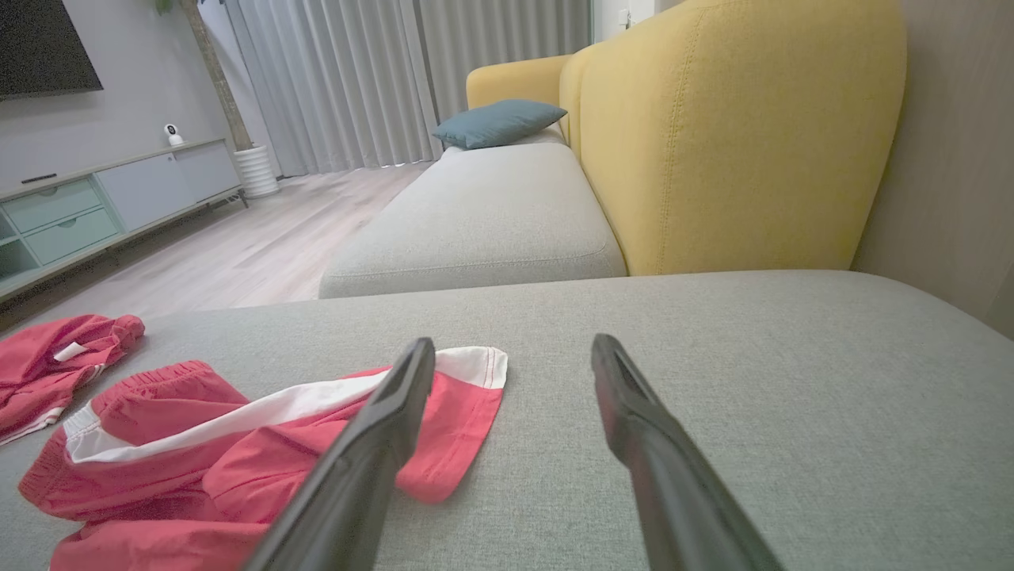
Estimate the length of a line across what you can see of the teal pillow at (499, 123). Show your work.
Actual span ~ 53.7 cm
Opposite edges: (442, 140), (557, 107)
Apparent span = sqrt((557 - 442)**2 + (140 - 107)**2) = 120 px
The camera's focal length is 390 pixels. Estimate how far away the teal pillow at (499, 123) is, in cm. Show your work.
Distance = focal length * actual span / apparent span = 390 * 53.7 / 120 = 174.5 cm
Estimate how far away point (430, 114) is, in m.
3.504
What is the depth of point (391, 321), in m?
0.436
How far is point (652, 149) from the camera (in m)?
0.542
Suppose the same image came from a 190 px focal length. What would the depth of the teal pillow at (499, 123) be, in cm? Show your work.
Distance = focal length * actual span / apparent span = 190 * 53.7 / 120 = 85.0 cm
